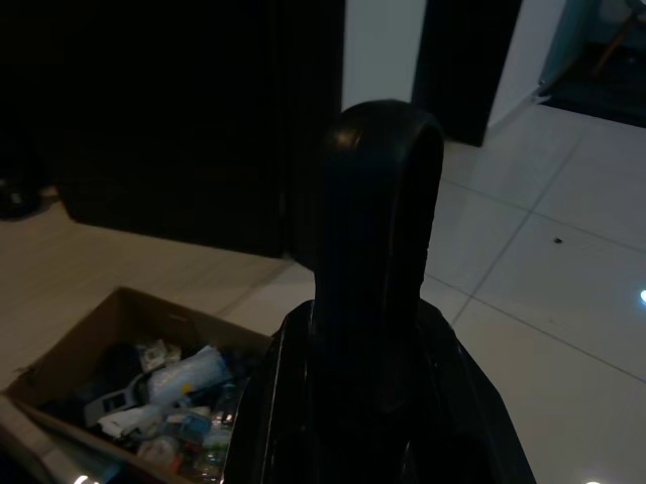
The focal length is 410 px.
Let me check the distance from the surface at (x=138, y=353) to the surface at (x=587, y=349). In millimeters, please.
956 mm
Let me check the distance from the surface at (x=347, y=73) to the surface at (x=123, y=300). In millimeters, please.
650 mm
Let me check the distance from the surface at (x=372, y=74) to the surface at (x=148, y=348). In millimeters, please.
749 mm
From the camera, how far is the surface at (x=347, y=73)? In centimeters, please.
Its depth is about 80 cm.
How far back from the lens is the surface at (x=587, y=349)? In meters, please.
Around 0.87 m.
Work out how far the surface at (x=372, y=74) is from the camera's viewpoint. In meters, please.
Somewhere near 0.86 m.
